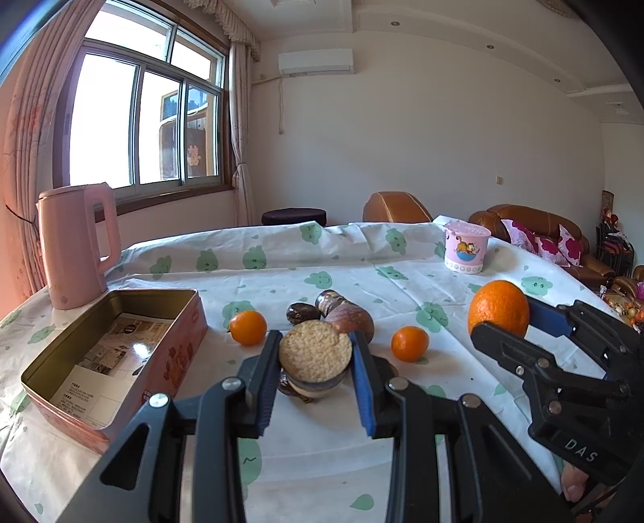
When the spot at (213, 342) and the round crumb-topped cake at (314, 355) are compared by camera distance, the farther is the spot at (213, 342).
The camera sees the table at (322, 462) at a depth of 4.9 in.
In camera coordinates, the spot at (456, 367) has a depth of 7.7 in.
